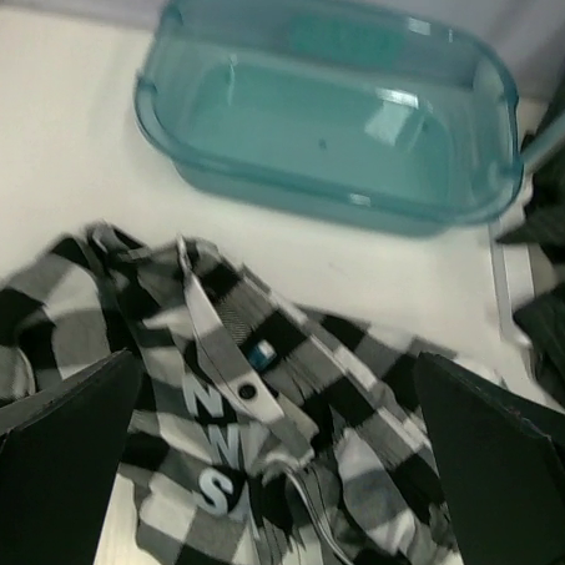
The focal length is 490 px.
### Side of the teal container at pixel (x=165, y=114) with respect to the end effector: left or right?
Left.

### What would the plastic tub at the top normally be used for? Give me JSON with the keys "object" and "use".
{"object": "plastic tub", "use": "holding or carrying things"}

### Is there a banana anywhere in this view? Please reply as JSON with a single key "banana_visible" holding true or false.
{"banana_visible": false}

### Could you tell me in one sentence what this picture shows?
A crumpled black-and-white checked garment lies on a white surface in front of an empty, see-through teal tub, with two dark gripper fingers reaching in from the bottom corners.

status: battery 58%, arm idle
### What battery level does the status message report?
The battery is at 58%.

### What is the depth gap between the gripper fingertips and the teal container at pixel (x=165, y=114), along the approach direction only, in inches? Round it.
14 inches.

